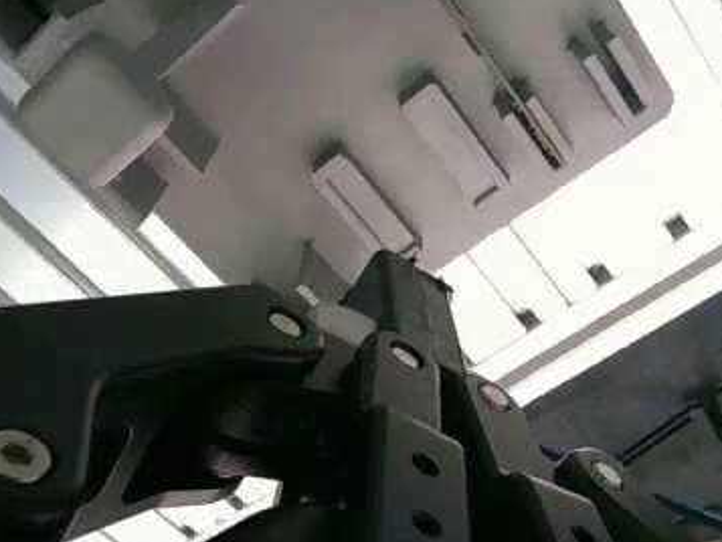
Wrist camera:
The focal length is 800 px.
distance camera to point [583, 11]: 32.2 centimetres
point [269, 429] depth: 11.1 centimetres
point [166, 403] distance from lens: 10.1 centimetres
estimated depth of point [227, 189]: 36.0 centimetres
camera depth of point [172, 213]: 36.6 centimetres
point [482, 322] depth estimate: 39.6 centimetres
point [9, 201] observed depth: 37.2 centimetres
